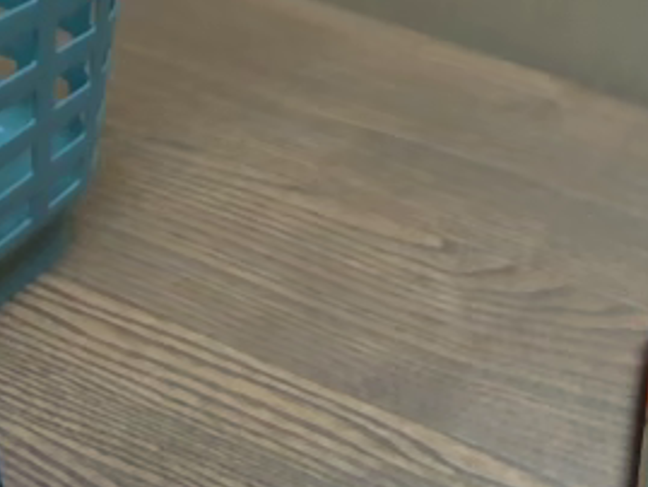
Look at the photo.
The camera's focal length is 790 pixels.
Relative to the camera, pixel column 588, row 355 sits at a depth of 35.6 centimeters.
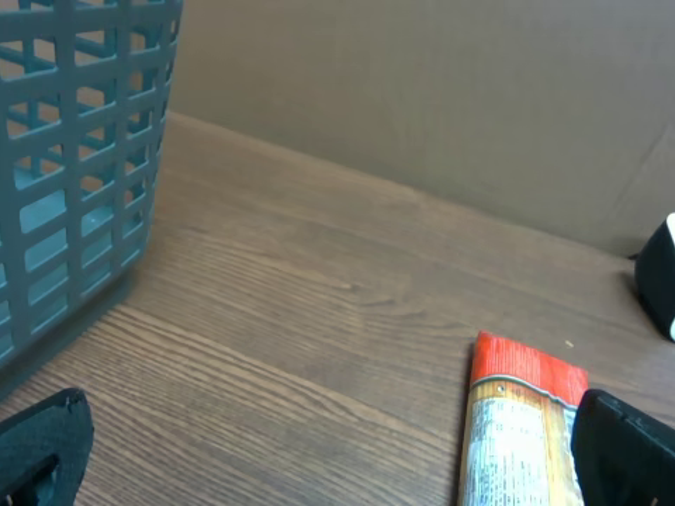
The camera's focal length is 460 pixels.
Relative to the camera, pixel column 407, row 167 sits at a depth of 63.0 centimeters.
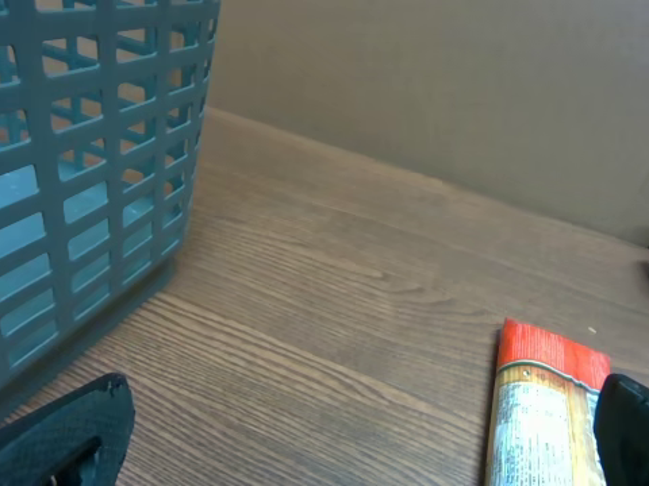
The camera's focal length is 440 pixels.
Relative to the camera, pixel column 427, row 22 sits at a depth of 54.0 centimeters.
